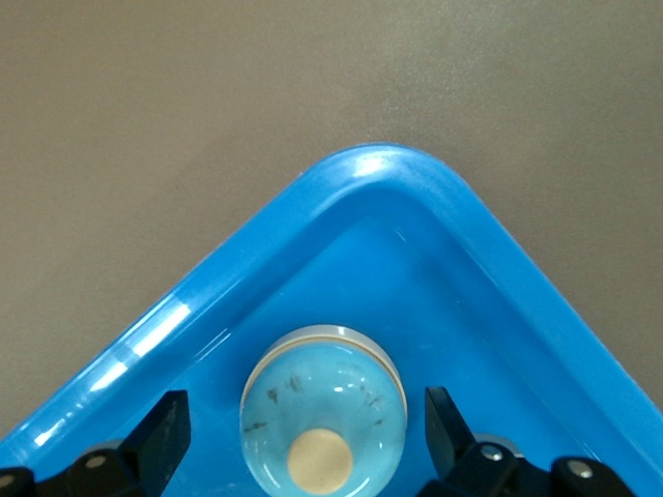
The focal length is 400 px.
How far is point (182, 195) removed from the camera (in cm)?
16.5

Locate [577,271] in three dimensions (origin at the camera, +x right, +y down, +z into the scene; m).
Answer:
(0.100, 0.009, 0.164)

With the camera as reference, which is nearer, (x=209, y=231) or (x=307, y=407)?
(x=307, y=407)

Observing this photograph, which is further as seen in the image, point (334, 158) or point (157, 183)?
point (157, 183)

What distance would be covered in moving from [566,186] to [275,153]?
0.120 meters

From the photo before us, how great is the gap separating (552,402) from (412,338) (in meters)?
0.060

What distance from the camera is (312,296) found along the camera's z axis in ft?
0.530

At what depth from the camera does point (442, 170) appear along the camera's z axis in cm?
13.1

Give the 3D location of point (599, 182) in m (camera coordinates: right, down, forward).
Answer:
(0.108, -0.028, 0.162)

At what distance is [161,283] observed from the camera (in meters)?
0.167

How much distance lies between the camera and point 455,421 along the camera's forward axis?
122 millimetres

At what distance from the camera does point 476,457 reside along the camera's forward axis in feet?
0.338

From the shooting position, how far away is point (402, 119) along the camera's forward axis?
6.40 inches

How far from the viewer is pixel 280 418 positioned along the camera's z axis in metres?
0.131

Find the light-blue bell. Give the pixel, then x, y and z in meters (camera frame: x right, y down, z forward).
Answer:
[323,405], at (-0.003, 0.050, 0.129)

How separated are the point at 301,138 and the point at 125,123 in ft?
0.241

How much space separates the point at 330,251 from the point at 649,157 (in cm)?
13.5
